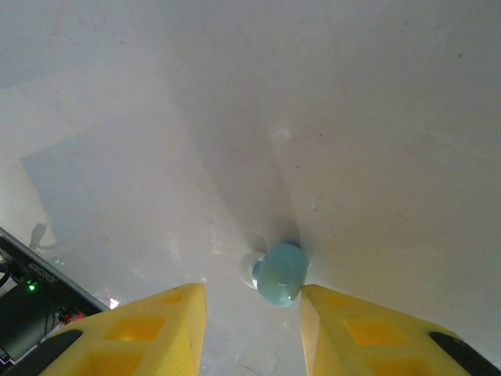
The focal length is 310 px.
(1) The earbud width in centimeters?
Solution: 2
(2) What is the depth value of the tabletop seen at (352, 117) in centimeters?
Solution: 6
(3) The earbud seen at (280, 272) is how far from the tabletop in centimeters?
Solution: 5
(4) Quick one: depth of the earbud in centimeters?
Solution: 9
